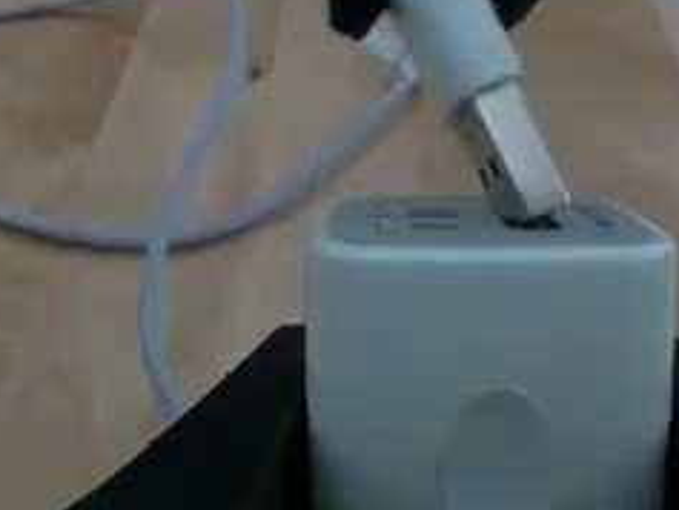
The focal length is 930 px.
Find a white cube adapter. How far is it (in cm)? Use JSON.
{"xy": [494, 416], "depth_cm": 7.7}
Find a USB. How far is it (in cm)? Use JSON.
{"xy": [459, 53], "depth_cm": 8.0}
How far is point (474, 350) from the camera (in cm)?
7.7
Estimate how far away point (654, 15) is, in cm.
32.4
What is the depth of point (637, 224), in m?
0.085
